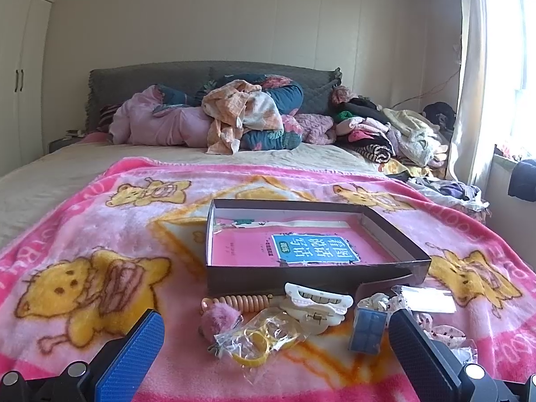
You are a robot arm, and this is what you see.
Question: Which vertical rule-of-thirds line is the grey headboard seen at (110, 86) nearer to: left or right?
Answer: left

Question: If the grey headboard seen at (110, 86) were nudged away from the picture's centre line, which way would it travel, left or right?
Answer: left

